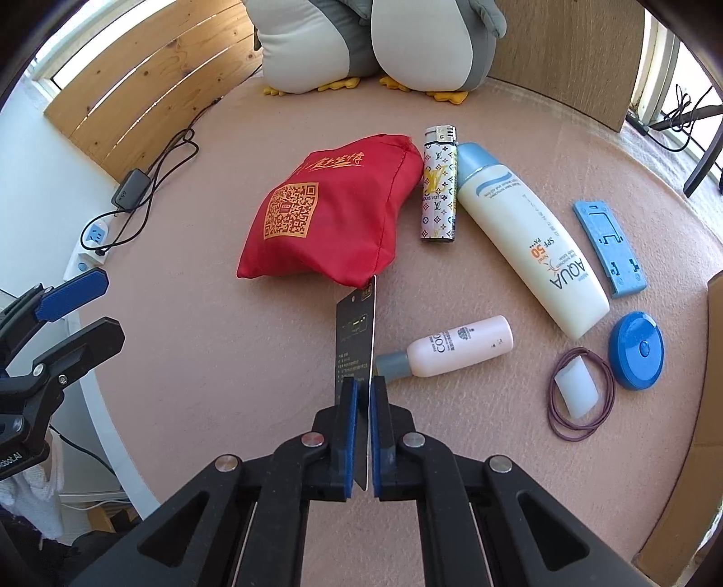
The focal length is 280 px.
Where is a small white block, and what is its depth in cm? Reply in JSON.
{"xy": [574, 390], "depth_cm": 11.3}
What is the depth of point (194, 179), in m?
0.269
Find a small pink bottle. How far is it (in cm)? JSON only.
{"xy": [457, 347], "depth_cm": 12.9}
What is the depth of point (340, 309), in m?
0.162
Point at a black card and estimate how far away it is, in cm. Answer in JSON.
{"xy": [355, 334], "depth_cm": 13.9}
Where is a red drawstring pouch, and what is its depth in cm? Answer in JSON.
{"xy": [334, 216], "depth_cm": 14.3}
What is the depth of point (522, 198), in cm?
13.5
